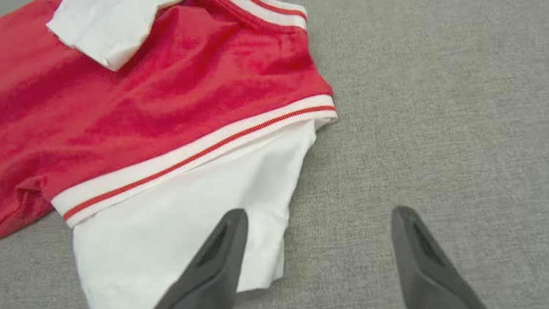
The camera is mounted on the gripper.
Give me the depth of the garment at pixel <69, 115>.
A) 15.3cm
B) 37.1cm
C) 23.8cm

C

What depth would a depth sensor at the camera report for the point at <122, 9>?
A) 13.5cm
B) 25.3cm

B

Judging from the image, how far is the garment at pixel <69, 115> from the point at <122, 9>?
A) 13.1cm
B) 8.0cm

B

